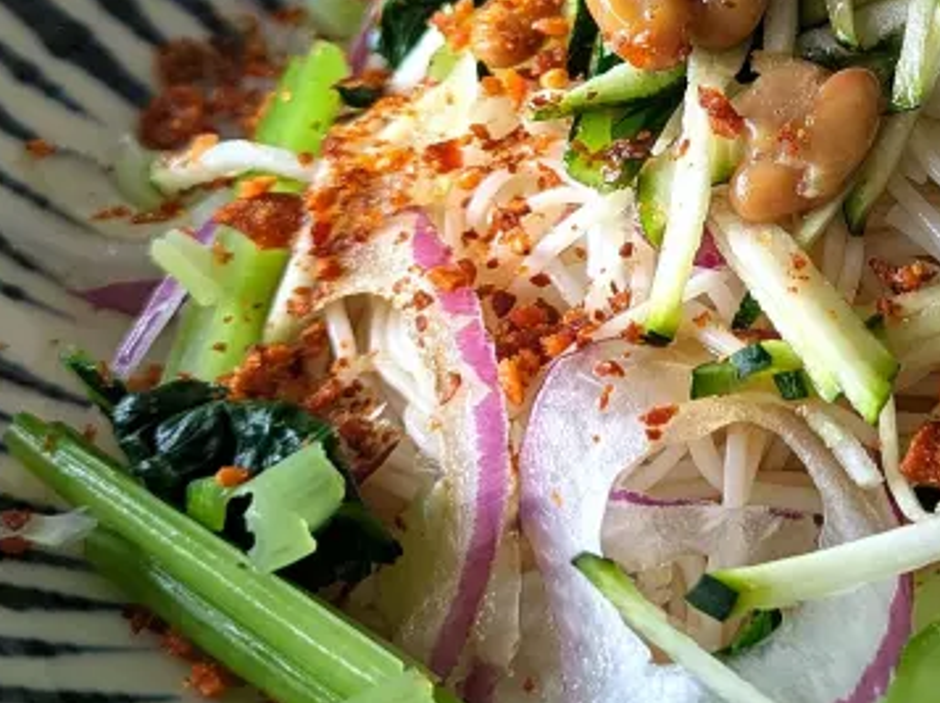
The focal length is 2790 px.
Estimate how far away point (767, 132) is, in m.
0.249
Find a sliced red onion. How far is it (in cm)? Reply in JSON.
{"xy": [443, 438], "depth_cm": 25.4}
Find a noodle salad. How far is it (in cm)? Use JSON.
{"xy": [933, 322], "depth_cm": 25.0}
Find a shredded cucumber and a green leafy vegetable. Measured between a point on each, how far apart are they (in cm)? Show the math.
Shredded cucumber: pixel (807, 312), depth ≈ 24.2 cm
Green leafy vegetable: pixel (233, 441), depth ≈ 25.5 cm
Offset across the image ≈ 5.4 cm
Depth offset = 25.5 − 24.2 = 1.3 cm
Straight-line distance = √(offset across the image² + depth offset²) = √(5.4² + 1.3²) = 5.6 cm
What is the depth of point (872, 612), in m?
0.236
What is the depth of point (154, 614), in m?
0.244
